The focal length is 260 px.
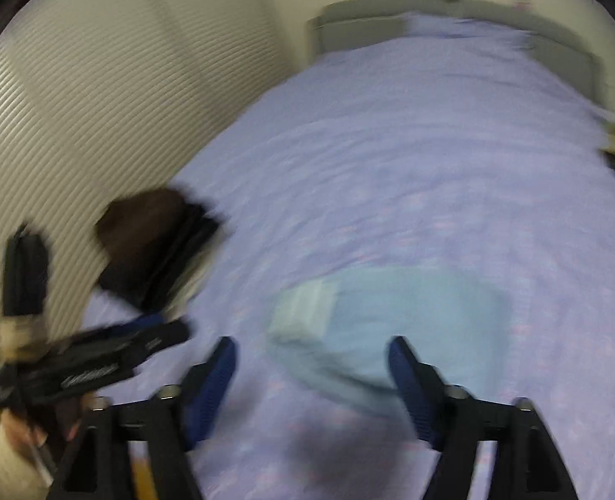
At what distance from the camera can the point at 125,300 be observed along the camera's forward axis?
0.437 metres

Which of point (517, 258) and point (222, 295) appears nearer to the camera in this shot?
point (517, 258)

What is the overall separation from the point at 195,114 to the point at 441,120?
1376mm

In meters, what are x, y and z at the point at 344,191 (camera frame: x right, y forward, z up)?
(0.071, 0.496, 0.114)

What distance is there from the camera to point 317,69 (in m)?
1.158

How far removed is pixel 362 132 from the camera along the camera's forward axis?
61.1cm

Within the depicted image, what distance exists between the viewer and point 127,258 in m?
0.376

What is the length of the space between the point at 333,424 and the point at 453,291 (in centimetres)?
23.3

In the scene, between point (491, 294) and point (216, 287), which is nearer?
point (491, 294)

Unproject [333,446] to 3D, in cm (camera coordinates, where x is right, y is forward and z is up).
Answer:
(3.2, 25.8, -24.7)

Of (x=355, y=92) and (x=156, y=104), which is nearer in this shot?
(x=355, y=92)

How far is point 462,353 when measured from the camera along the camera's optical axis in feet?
0.831

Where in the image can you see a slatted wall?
(76, 104)

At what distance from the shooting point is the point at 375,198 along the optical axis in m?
0.462

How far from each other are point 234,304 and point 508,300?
1.425ft

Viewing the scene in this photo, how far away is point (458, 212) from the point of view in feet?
1.280

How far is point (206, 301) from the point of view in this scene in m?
0.458

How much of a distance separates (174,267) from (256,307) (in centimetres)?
17.0
